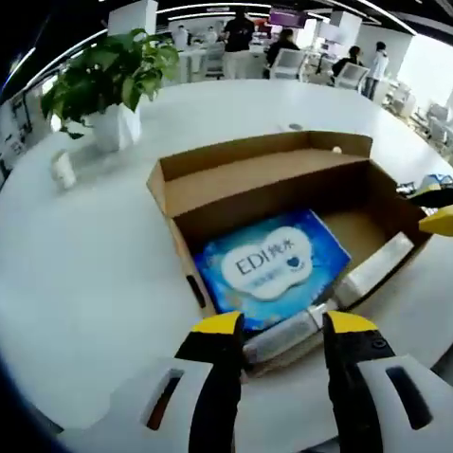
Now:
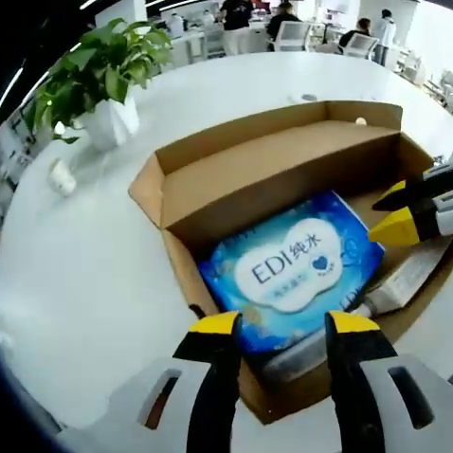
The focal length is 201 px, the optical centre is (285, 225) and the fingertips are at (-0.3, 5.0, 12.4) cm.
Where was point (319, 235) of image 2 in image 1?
[293, 240]
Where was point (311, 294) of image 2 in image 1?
[285, 286]
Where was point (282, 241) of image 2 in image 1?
[262, 242]
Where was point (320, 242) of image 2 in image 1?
[294, 245]
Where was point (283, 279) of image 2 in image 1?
[262, 272]
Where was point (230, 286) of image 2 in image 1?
[217, 276]
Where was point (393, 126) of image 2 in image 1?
[364, 154]
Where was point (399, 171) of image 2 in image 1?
[368, 192]
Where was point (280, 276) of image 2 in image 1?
[259, 270]
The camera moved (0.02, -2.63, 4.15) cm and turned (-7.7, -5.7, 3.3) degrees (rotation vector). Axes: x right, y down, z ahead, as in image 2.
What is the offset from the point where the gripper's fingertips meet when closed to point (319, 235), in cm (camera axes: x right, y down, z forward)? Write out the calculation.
In image 1: (293, 240)
Lens distortion: small
With the camera's turn undone = (293, 240) rotated by (7.7, 5.7, -3.3) degrees = (313, 212)
Shift in y = 212 - 235 = -23 px
Pixels from centre = 212 - 225 = -13 px
Depth = (focal length * move down - pixels from centre * move ahead) / shift = (201 * (-2.63) - (-13) * 4.15) / (-23) = (-528.63 - (-53.95)) / (-23) = -474.68 / (-23) = 20.6 cm
Right of the camera = (x - centre x) * depth / focal length = (319 - 285) * 20.6 / 201 = 3.5 cm
Down from the camera = (y - centre y) * depth / focal length = (235 - 225) * 20.6 / 201 = 1.0 cm
Offset = (right, down, depth) - fingertips = (3.5, 1.0, 20.6) - (-0.3, 5.0, 12.4) = (3.8, -4.0, 8.2) cm
Would closing now pinch that exact spot? no
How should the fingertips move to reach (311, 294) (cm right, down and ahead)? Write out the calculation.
In image 1: (285, 286)
Lens distortion: small
With the camera's turn undone = (285, 286) rotated by (7.7, 5.7, -3.3) degrees = (307, 257)
Shift in y = 257 - 294 = -37 px
Pixels from centre = 257 - 225 = 32 px
Depth = (focal length * move down - pixels from centre * move ahead) / shift = (201 * (-2.63) - 32 * 4.15) / (-37) = (-528.63 - 132.8) / (-37) = -661.43 / (-37) = 17.9 cm
Right of the camera: about 2.4 cm
Down from the camera: about 6.4 cm
Offset = (right, down, depth) - fingertips = (2.4, 6.4, 17.9) - (-0.3, 5.0, 12.4) = (2.7, 1.4, 5.5) cm
Would closing now pinch that exact spot? no
